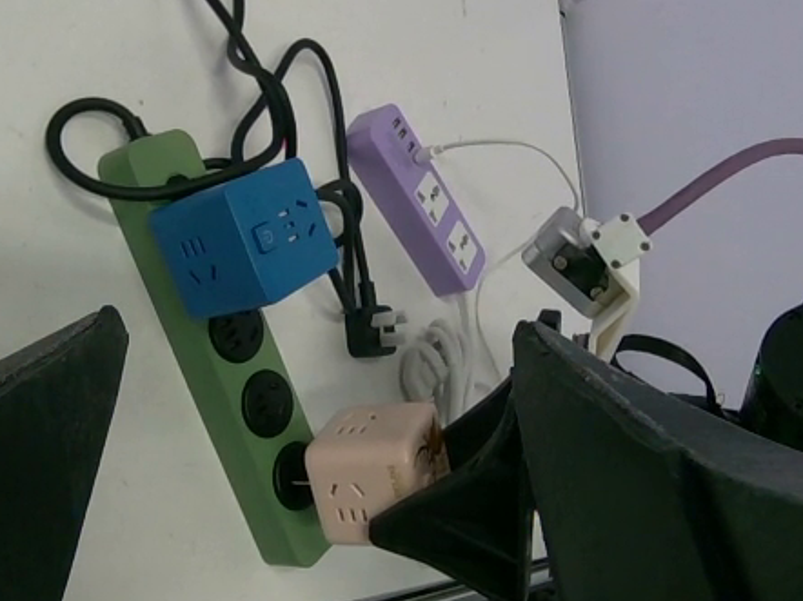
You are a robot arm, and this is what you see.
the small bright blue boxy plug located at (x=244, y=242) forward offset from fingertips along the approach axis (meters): 0.12
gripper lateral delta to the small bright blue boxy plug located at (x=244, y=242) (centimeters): left 4
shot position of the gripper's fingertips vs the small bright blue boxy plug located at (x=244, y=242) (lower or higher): lower
